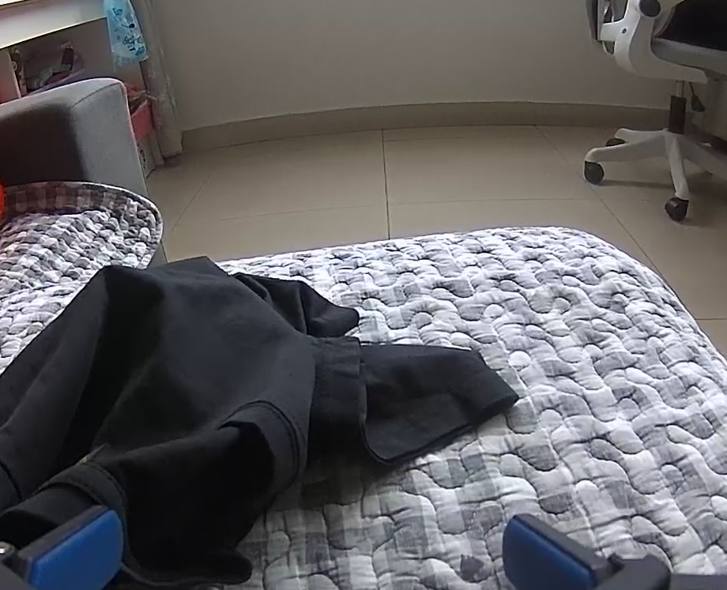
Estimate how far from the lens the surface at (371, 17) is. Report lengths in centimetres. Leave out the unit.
198.5

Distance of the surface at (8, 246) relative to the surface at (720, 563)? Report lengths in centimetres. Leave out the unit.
70.4

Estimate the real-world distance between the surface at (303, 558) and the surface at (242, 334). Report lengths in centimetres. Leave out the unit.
11.2

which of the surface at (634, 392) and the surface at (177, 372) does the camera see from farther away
surface at (634, 392)

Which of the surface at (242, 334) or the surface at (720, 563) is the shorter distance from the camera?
surface at (720, 563)

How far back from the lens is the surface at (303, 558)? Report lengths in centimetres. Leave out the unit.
22.6

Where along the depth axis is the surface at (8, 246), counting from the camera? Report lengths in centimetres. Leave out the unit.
58.8

